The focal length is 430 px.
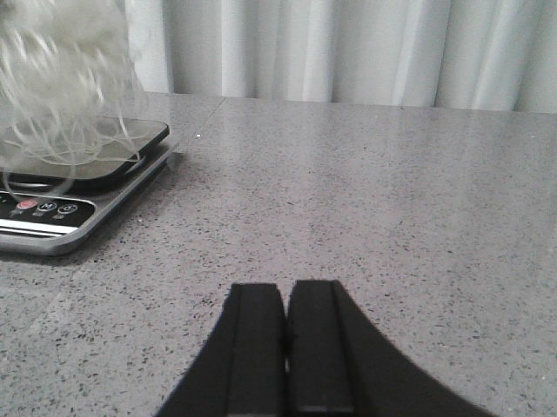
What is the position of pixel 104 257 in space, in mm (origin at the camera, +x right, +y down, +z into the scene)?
(-111, 38, 279)

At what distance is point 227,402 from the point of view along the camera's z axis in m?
0.07

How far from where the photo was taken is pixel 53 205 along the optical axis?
0.29 m

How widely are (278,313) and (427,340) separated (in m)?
0.16

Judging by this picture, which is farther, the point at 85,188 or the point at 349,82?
the point at 349,82

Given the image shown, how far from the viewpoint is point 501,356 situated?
0.21m

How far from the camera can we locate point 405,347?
8.58 inches

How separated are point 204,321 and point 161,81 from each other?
1.789 ft

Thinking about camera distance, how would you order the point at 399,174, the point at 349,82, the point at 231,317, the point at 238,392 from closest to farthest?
the point at 238,392, the point at 231,317, the point at 399,174, the point at 349,82

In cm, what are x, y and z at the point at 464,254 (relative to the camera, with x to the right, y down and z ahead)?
(13.0, 3.8, 29.7)

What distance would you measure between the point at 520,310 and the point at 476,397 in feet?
0.26

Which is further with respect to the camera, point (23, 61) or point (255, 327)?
point (23, 61)

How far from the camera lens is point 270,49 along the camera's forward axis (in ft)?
2.23

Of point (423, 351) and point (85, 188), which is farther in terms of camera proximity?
point (85, 188)

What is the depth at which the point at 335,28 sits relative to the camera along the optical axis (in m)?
0.64

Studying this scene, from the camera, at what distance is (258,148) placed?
47.3cm

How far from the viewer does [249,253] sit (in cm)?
28.9

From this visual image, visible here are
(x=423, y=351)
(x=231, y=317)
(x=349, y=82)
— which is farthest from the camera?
(x=349, y=82)

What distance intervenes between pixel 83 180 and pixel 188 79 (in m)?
0.44

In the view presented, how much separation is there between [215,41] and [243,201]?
16.18 inches

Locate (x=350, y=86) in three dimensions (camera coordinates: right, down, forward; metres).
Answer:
(0.120, -0.181, 0.694)

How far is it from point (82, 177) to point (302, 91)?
45.4 cm

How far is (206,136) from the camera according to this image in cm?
50.7
